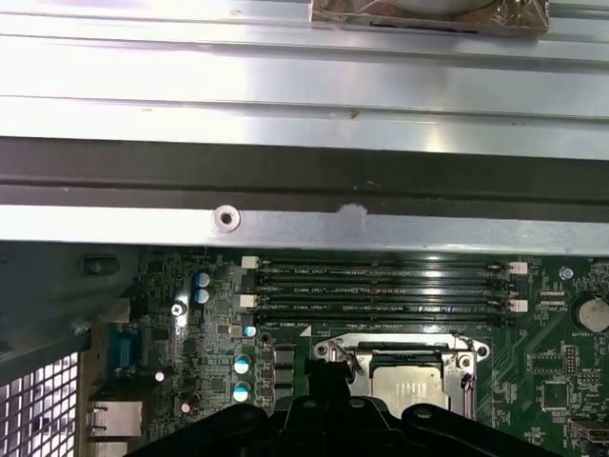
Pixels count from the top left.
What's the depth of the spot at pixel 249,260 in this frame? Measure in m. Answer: Depth: 0.202 metres.
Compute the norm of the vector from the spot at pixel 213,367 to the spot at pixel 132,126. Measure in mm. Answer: Looks like 157 millimetres.
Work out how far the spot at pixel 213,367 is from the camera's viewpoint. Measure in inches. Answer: Looks like 8.5 inches.
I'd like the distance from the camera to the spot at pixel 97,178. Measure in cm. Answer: About 6.8 centimetres.
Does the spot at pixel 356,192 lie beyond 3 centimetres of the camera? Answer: yes
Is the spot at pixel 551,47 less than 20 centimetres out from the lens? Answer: no
